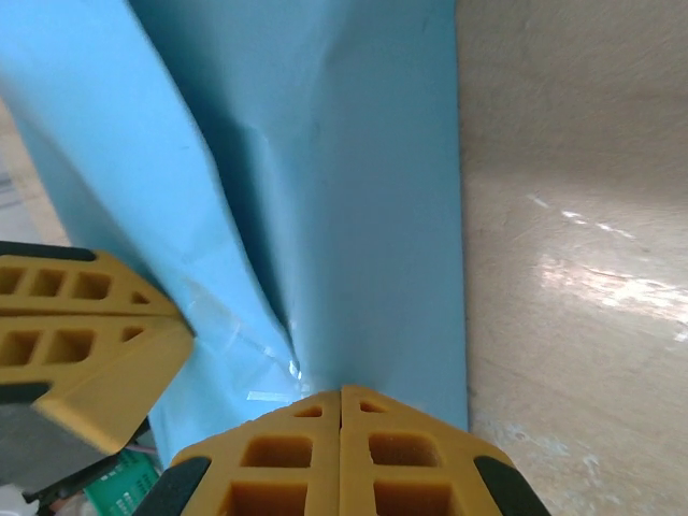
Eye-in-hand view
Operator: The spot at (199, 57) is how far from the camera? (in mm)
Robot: About 67 millimetres.
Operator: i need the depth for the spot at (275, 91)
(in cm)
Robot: About 6.9 centimetres.
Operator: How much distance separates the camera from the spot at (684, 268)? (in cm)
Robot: About 9.8 centimetres.
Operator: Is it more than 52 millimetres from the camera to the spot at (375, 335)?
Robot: Yes.
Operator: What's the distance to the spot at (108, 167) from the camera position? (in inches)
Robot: About 3.9 inches.
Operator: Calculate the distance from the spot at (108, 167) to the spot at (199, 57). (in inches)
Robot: About 1.9 inches.
